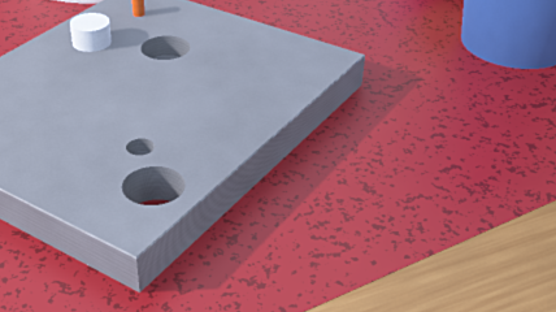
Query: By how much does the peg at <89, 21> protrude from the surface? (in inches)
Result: 0.4
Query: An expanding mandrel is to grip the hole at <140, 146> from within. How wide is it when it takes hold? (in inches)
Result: 0.5
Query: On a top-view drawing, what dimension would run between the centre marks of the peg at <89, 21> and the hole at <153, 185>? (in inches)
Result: 4.8
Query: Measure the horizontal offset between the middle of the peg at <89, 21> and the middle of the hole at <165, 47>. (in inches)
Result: 1.5
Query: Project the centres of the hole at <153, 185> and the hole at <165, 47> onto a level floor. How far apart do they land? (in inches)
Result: 4.3
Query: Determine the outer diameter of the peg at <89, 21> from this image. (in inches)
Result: 0.8
